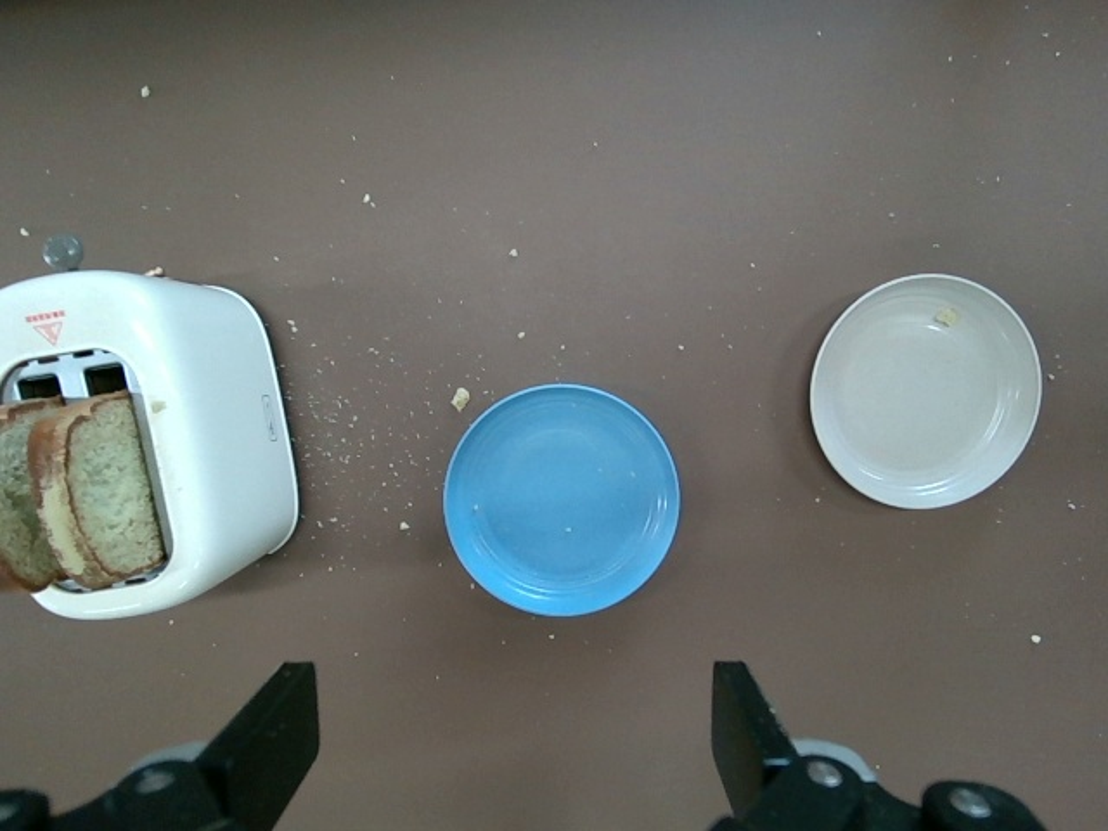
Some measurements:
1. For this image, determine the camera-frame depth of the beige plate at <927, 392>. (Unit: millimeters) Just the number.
571
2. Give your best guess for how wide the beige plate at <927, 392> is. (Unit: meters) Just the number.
0.195
